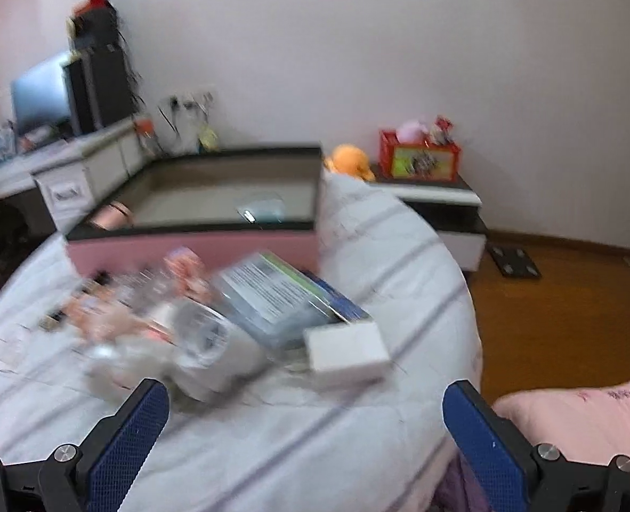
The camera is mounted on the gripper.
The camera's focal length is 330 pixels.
**Question:** the depth at pixel (212, 122)? Use meters.
**Answer:** 1.41 m

**Question:** please estimate depth for pixel (347, 33)
Use meters.
**Answer:** 1.18 m

**Question:** Estimate how far from the lens pixel (481, 135) is. Use meters.
**Answer:** 1.39 m

**Question:** Pixel (304, 174) — depth? Use meters.
**Answer:** 0.48 m

**Question:** Estimate how far pixel (481, 135) lies from pixel (304, 174) in the physical scene. Use meters.
**Answer:** 1.32 m

**Question:** In the actual world, pixel (484, 122) is how far from pixel (473, 169)? Use meters.
**Answer:** 0.25 m

**Question:** How much distance separates the camera from pixel (484, 122)? Use meters.
**Answer:** 1.35 m

**Question:** Find the depth of pixel (473, 169). Use meters.
**Answer:** 1.49 m

